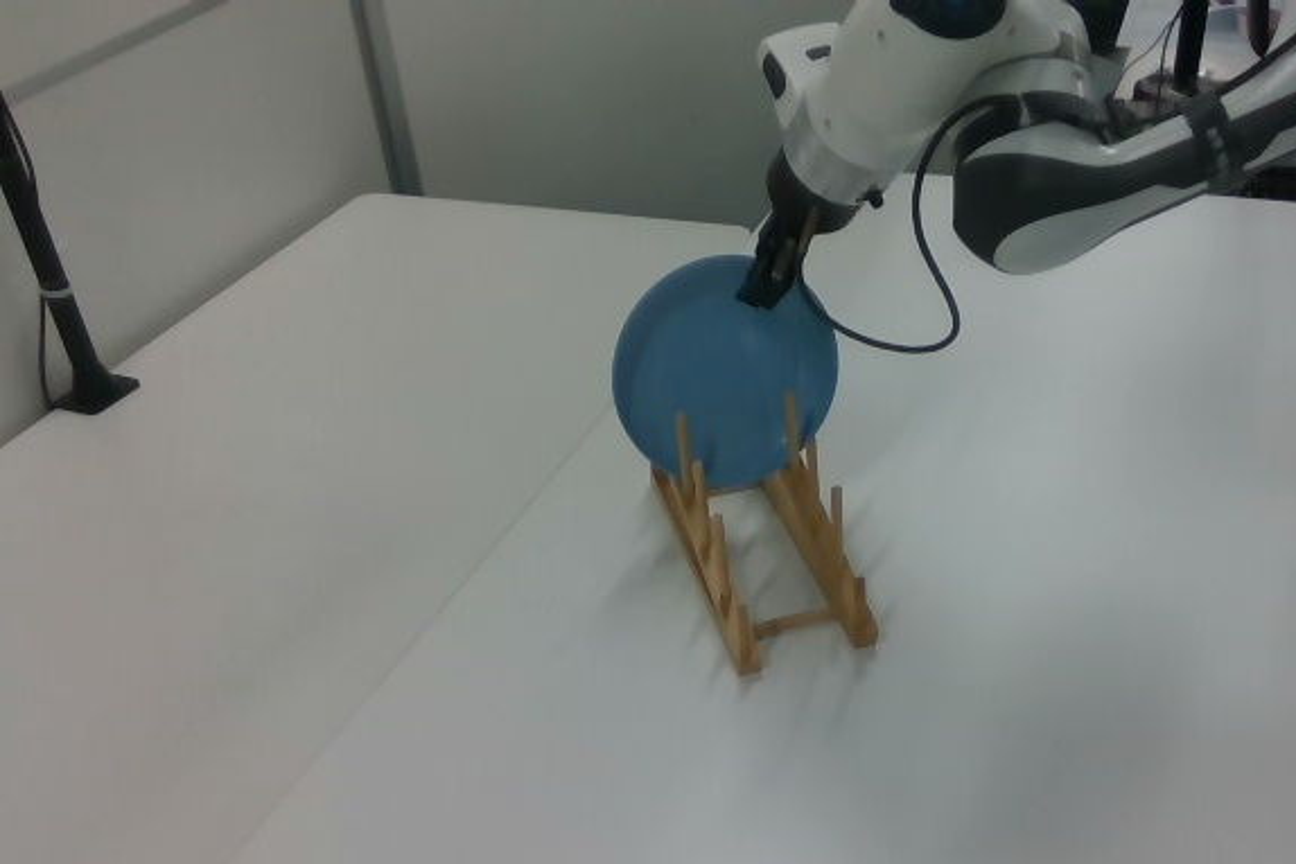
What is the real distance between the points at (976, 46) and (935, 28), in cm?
2.7
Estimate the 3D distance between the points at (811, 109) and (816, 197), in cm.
8.2
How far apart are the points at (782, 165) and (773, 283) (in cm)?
9.0
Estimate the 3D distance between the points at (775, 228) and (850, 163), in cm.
14.0
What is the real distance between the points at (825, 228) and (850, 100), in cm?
14.8
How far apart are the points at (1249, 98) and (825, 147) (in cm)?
26.7
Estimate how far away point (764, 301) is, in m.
1.08
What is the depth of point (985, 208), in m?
0.86
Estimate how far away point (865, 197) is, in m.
0.97
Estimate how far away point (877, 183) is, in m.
0.95
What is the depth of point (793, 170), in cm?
98.0
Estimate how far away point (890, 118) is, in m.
0.87
